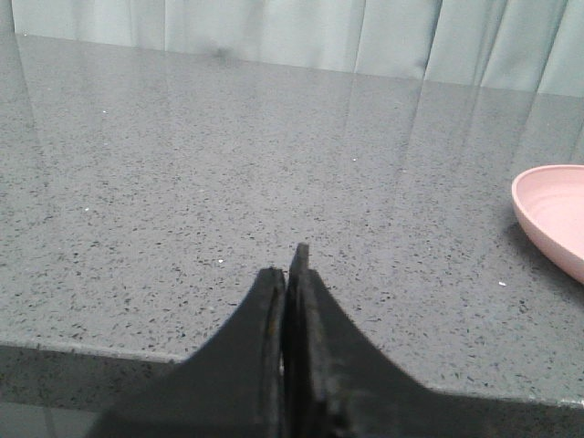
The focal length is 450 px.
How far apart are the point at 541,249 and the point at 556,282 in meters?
0.020

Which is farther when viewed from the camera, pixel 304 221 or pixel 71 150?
pixel 71 150

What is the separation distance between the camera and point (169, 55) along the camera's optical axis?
0.735m

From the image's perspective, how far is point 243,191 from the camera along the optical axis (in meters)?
0.330

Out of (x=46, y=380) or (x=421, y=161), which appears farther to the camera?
(x=421, y=161)

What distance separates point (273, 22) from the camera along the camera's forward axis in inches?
28.74

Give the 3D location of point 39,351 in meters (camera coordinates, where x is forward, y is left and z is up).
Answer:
(0.189, 0.106, -0.064)

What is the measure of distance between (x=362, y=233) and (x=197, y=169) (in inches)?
5.71

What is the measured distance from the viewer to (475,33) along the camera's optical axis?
0.715 m

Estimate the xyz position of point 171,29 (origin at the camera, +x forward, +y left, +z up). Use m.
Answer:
(0.743, 0.201, 0.279)

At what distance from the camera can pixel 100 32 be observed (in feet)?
2.467

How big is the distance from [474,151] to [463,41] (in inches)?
13.68

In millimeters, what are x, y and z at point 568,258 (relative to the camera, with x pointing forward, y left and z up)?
(245, -150, -33)

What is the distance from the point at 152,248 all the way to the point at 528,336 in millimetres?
202

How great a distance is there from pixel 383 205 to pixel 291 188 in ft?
0.230

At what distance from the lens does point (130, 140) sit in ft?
1.304

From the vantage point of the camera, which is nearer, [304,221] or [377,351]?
[377,351]

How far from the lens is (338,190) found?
34.7 centimetres

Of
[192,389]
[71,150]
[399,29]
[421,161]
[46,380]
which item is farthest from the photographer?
[399,29]

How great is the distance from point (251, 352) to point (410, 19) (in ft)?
2.410

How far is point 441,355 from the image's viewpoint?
8.06 inches

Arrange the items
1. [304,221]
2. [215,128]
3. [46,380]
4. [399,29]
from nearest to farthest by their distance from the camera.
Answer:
[46,380], [304,221], [215,128], [399,29]

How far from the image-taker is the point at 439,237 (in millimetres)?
296
